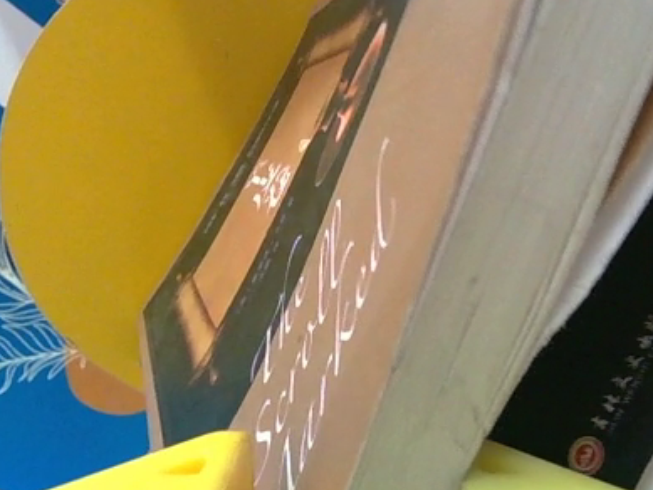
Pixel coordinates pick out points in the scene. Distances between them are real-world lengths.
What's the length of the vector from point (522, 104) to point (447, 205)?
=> 1.4 centimetres
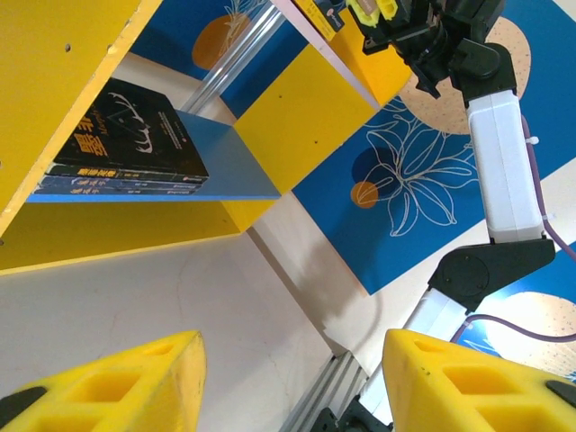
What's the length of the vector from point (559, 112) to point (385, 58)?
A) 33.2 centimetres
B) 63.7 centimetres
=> A
